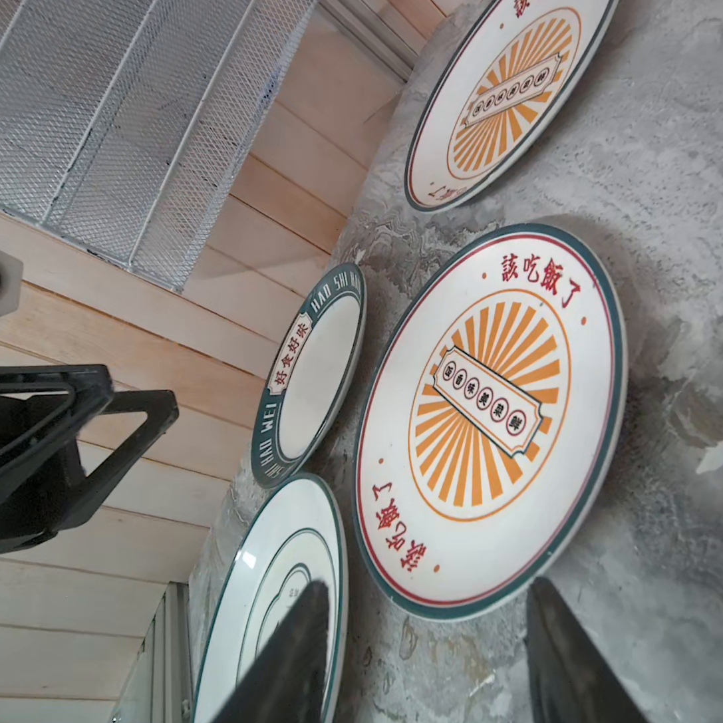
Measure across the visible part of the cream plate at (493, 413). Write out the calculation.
Real size ≈ 16.7 cm
Opposite edges: (434, 618), (548, 226)
Size in the image = √((548 − 434)² + (618 − 226)²) = 408 px
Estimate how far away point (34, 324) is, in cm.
48.3
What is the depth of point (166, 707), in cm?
42.5
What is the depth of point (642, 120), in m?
0.213
